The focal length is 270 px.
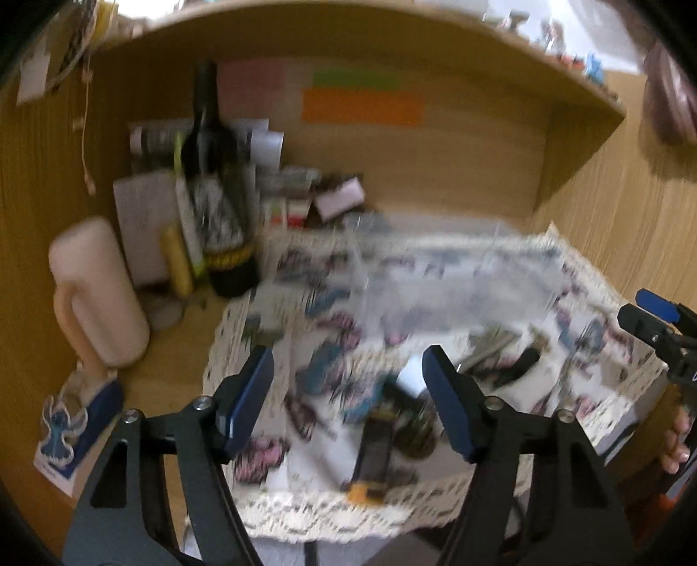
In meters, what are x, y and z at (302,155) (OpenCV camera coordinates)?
(-0.076, -0.208, 0.405)

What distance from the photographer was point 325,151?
0.406 meters

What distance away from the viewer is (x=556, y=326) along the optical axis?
27.2 cm

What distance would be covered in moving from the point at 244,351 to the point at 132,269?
0.210 metres

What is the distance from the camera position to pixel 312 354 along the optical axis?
240mm

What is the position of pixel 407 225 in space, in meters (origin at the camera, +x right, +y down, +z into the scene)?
(0.082, -0.079, 0.365)

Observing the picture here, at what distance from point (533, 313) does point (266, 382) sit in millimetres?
333

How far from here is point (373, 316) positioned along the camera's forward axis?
0.918ft

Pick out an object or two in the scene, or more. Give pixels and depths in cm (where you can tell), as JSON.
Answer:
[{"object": "dark wine bottle", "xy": [223, 204], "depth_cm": 25.0}, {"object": "black stick", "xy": [519, 368], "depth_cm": 20.2}, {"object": "butterfly-print cloth", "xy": [331, 323], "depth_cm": 27.6}, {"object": "cream mug", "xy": [96, 297]}]

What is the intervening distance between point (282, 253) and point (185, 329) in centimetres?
16.8

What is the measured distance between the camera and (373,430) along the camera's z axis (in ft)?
0.562

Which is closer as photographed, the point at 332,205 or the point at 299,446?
the point at 299,446

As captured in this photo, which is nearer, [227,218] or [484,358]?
[484,358]

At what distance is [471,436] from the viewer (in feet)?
0.198

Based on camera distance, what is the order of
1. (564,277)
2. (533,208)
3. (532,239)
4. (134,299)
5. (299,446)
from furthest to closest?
(533,208) → (532,239) → (564,277) → (134,299) → (299,446)

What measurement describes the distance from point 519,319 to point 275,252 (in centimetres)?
33.7

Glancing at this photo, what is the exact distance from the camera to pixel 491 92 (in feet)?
1.169

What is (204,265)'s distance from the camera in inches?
12.56
